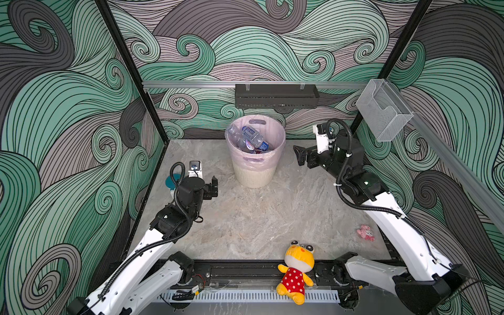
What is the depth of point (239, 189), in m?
1.003
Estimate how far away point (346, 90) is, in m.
1.014
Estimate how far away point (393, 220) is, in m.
0.428
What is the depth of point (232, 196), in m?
0.976
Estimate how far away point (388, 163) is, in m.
0.924
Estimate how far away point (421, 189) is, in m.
0.752
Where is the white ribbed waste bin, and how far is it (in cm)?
(247, 177), 92.6 cm
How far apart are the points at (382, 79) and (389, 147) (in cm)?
33.0
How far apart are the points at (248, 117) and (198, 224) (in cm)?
56.2
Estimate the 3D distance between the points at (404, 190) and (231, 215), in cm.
77.9
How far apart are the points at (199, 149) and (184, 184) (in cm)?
69.5
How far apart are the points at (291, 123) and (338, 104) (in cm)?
27.9
